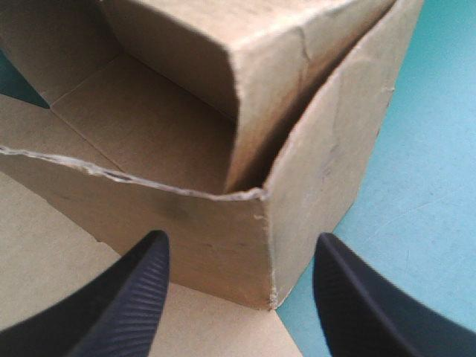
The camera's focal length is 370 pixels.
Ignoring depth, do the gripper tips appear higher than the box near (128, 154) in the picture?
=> No.
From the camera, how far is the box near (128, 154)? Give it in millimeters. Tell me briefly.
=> 305 mm or so.
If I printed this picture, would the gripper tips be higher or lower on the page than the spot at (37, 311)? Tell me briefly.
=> In the picture, the gripper tips appear higher than the spot at (37, 311).
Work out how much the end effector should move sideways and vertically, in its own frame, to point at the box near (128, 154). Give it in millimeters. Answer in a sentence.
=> Shift 92 mm left and 29 mm down.
